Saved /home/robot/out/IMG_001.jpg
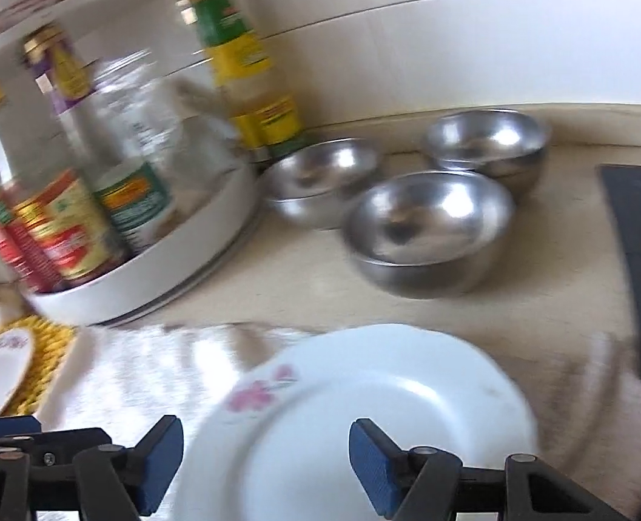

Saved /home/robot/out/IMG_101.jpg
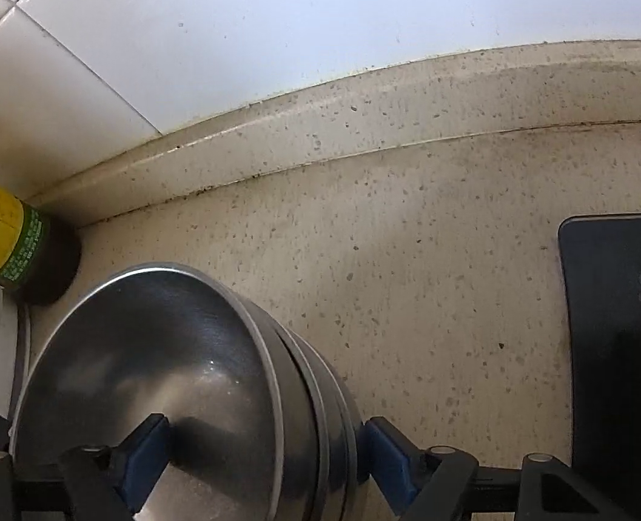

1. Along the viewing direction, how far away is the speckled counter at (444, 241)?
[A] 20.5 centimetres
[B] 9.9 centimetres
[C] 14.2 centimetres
A
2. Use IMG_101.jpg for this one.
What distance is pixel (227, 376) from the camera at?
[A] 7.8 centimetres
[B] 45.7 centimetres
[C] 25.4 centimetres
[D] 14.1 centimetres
D
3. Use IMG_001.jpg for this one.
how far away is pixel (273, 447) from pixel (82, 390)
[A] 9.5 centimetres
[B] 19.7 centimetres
B
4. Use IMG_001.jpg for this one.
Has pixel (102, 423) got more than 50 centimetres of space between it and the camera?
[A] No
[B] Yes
A
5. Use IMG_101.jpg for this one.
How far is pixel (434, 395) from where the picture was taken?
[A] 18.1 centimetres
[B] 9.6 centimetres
A
